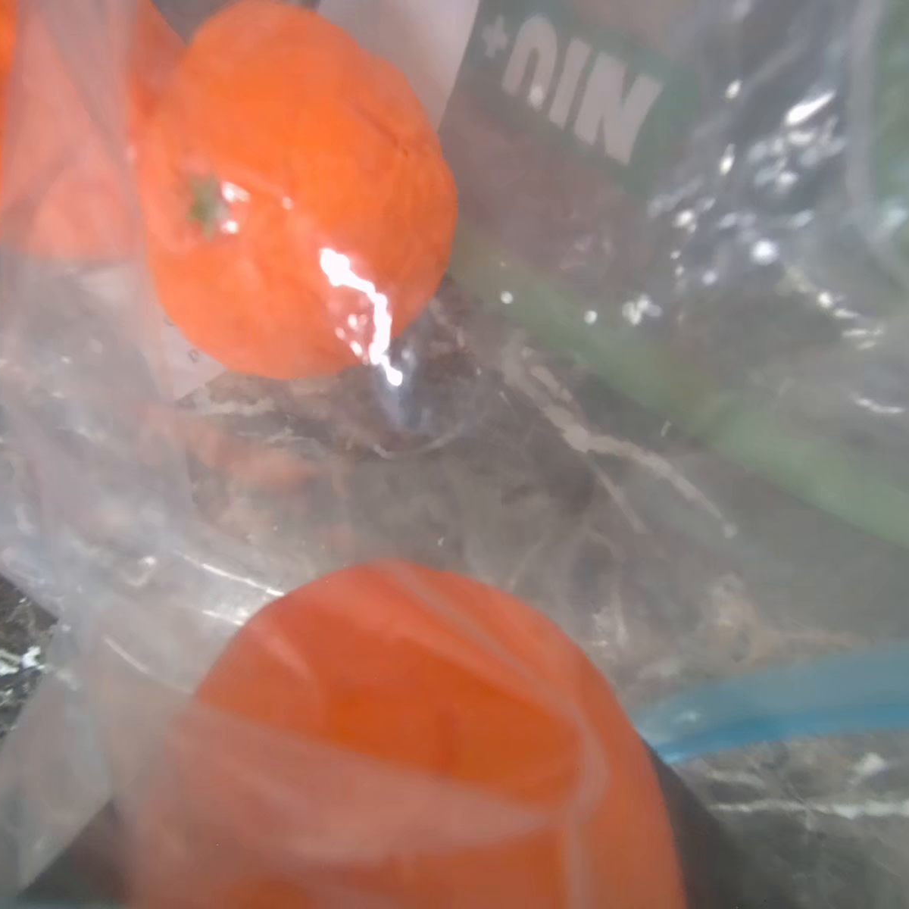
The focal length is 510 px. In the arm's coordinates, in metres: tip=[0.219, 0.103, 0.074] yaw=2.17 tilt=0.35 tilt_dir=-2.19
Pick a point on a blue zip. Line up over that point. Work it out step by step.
Blue zip: pixel (858, 694)
Where the gripper would land: (431, 591)
Gap right in the picture ≈ 0.128 m
Gap up in the picture ≈ -0.023 m
Picture right, in the arm's axes = (cos(yaw), sin(yaw)) = (cos(2.17), sin(2.17)) = (-0.564, 0.826)
Picture up, in the arm's axes = (-sin(yaw), cos(yaw)) = (-0.826, -0.564)
Move = gap right × picture right + gap up × picture up = 0.128 × (-0.564, 0.826) + (-0.023) × (-0.826, -0.564) = (-0.053, 0.119) m
Goal = tip + move = (0.219, 0.103) + (-0.053, 0.119) = (0.166, 0.222) m
Length of the move = √((-0.053)² + 0.119²) = 0.130 m
Already lined up (within 0.02 m)? 0.130 ≥ 0.02, so no
